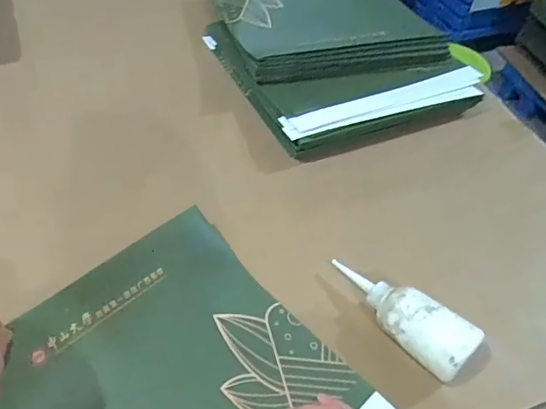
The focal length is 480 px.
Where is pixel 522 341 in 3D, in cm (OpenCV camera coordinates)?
(25.4, 14.1, 51.1)

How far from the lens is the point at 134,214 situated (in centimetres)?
61.4

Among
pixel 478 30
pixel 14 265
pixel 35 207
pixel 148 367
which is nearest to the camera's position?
pixel 148 367

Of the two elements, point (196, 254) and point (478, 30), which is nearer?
point (196, 254)

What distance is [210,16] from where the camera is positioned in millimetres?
870

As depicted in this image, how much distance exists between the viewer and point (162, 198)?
2.068 ft

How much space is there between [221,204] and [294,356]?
0.733 feet

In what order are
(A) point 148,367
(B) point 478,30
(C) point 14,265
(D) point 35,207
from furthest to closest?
1. (B) point 478,30
2. (D) point 35,207
3. (C) point 14,265
4. (A) point 148,367

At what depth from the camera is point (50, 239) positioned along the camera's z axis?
0.569 m

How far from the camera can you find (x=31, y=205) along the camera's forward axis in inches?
23.51

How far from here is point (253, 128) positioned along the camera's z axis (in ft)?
2.362

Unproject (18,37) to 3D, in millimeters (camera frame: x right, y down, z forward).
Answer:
(-424, -277, 778)

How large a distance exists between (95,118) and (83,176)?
0.297ft

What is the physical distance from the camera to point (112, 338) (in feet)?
1.527

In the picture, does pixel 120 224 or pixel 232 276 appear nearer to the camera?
pixel 232 276

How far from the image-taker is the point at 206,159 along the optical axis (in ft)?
2.160

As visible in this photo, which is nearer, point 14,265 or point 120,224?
point 14,265

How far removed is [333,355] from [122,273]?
0.776ft

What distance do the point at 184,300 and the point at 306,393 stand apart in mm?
158

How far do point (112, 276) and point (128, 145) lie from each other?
239mm

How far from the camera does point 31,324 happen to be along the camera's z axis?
42.5cm

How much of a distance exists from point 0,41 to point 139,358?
593mm

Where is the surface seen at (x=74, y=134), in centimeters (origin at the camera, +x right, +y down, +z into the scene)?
(-27.9, -9.8, 65.7)
